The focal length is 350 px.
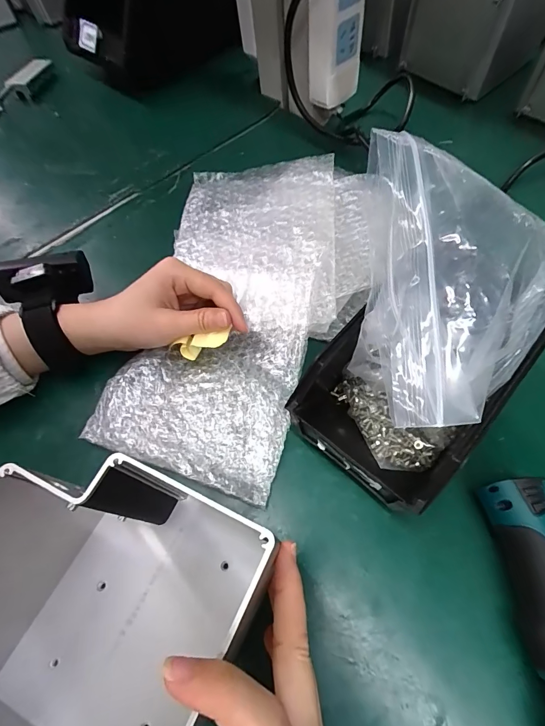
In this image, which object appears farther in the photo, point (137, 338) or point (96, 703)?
point (137, 338)

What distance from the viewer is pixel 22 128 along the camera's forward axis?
538 millimetres

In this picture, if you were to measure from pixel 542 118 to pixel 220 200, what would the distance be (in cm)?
39.5

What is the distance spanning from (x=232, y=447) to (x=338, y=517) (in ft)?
0.305

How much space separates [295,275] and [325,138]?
22.6cm

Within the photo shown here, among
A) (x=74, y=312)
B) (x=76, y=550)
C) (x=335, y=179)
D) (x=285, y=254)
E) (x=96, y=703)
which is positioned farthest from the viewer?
(x=335, y=179)

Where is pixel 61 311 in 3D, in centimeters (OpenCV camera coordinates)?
(-16.2, -3.8, 28.2)

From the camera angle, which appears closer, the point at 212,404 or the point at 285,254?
the point at 212,404

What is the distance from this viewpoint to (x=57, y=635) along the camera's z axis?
0.216m

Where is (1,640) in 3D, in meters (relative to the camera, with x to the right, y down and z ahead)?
(-0.168, 0.173, 0.216)

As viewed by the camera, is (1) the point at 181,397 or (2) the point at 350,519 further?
(1) the point at 181,397

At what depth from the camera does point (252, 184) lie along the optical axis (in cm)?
38.9

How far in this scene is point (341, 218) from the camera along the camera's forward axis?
1.186ft

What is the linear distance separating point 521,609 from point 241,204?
396 millimetres

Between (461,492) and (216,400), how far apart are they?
0.196m

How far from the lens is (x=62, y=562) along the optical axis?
0.238m

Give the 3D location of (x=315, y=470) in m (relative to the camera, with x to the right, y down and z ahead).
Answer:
(0.033, 0.081, 0.257)

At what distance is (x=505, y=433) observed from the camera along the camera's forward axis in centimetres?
26.0

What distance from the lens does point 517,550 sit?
199mm

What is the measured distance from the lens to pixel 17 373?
28.2 centimetres

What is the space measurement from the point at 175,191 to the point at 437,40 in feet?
1.215

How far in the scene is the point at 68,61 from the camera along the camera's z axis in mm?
566

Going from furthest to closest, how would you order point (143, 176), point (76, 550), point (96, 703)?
1. point (143, 176)
2. point (76, 550)
3. point (96, 703)
